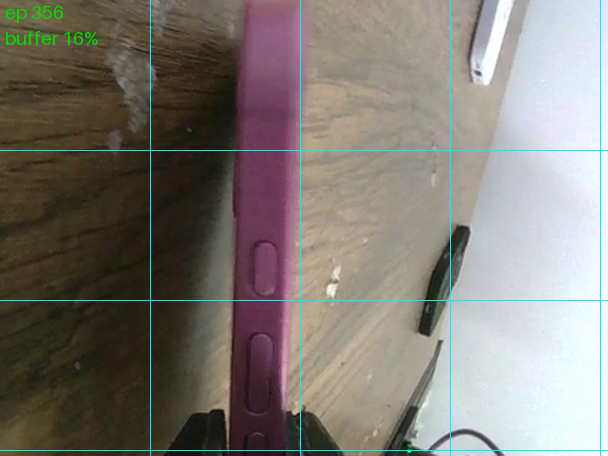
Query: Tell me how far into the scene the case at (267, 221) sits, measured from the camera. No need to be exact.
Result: Its depth is about 76 mm.
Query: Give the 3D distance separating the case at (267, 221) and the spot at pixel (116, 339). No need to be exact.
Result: Roughly 50 mm.
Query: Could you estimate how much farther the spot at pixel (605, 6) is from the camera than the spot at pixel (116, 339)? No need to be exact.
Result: Depth difference is 665 mm.
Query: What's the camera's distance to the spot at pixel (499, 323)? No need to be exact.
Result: Estimated at 877 mm.
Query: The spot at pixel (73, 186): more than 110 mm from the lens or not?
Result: No
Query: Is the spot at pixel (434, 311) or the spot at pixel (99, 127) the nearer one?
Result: The spot at pixel (99, 127) is closest.
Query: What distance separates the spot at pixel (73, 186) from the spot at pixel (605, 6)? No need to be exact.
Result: About 852 mm, straight-line.
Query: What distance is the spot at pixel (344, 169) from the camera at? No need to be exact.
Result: Approximately 217 mm.
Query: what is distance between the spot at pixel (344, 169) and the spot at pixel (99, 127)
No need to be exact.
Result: It's about 137 mm.
